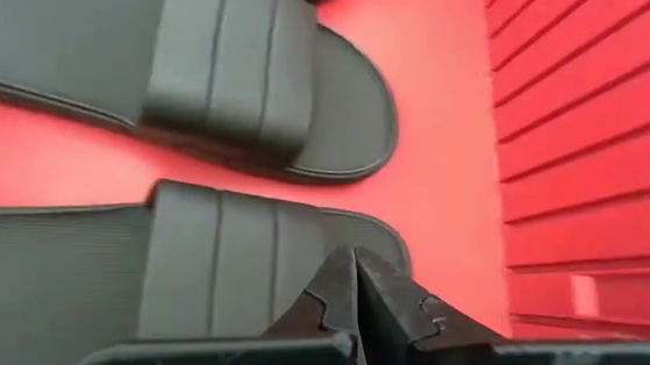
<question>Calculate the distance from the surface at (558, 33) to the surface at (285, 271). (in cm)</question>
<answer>22.8cm</answer>
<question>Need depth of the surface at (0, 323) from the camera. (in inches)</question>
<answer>6.3in</answer>
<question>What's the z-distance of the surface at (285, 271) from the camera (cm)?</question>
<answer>16.1cm</answer>
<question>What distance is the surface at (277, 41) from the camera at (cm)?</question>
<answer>19.4cm</answer>
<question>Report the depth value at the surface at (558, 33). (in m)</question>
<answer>0.242m</answer>
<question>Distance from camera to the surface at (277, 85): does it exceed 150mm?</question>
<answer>Yep</answer>
